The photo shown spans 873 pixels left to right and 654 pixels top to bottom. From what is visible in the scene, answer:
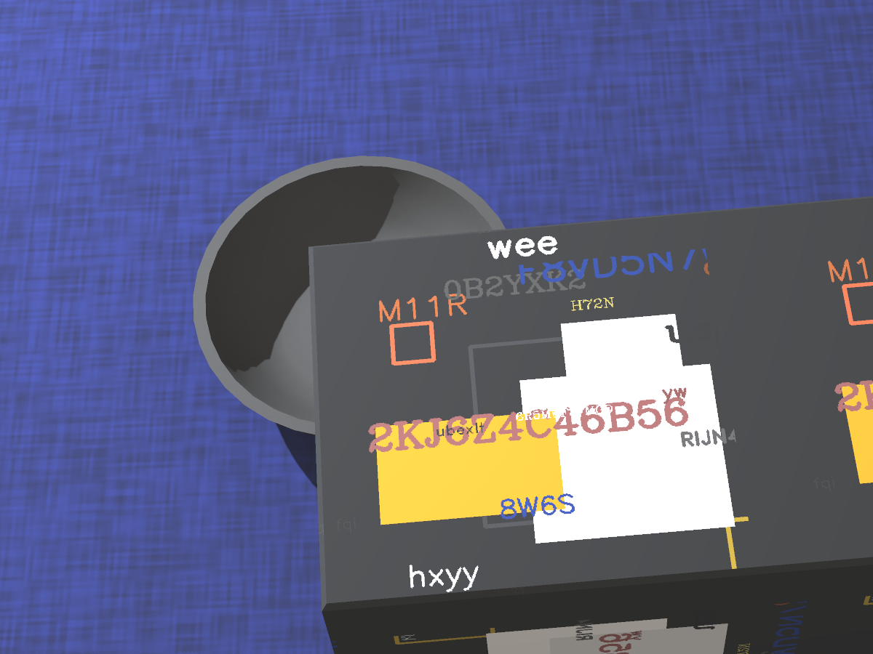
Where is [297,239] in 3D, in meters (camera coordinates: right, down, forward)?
(-0.035, -0.022, 0.493)

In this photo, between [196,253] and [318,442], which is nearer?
[318,442]

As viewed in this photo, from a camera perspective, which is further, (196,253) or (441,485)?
(196,253)

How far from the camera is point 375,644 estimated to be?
0.942 feet

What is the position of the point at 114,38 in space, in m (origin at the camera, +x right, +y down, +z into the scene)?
(-0.088, -0.079, 0.539)

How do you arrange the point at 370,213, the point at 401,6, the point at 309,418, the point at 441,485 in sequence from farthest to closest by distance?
1. the point at 401,6
2. the point at 370,213
3. the point at 309,418
4. the point at 441,485

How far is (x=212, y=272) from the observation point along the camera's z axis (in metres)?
0.476

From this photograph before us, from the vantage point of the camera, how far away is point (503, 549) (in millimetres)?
277

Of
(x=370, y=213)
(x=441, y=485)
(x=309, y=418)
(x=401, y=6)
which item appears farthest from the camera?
(x=401, y=6)

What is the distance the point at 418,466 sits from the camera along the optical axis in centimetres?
28.5

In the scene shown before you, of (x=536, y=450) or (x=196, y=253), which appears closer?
(x=536, y=450)

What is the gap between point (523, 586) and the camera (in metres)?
0.274

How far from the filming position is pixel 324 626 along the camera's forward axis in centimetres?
44.8

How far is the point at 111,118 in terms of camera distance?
525 millimetres

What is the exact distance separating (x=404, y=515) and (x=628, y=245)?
5.6cm

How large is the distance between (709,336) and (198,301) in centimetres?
20.3

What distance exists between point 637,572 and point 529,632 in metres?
0.022

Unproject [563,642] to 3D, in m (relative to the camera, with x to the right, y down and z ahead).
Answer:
(0.019, 0.046, 0.291)

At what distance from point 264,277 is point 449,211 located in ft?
0.160

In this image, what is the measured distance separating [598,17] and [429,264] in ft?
0.805

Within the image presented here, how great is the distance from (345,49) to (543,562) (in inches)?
11.05

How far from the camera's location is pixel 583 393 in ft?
0.949

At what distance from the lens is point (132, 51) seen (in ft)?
1.760
